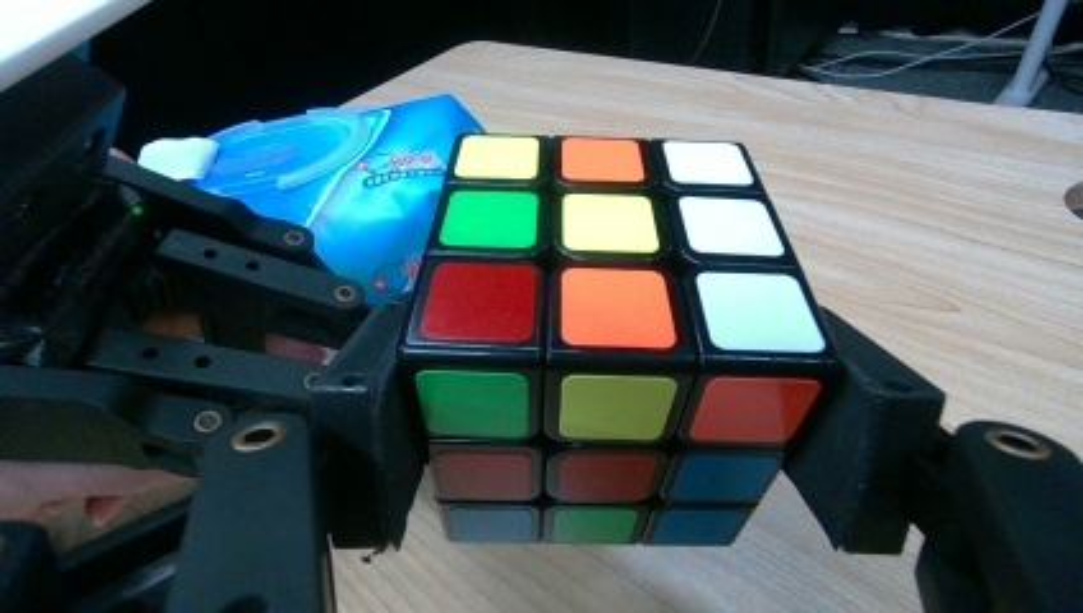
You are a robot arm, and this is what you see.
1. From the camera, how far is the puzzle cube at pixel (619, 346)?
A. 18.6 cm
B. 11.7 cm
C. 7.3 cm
C
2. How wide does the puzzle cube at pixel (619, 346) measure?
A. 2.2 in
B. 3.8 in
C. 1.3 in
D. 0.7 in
A
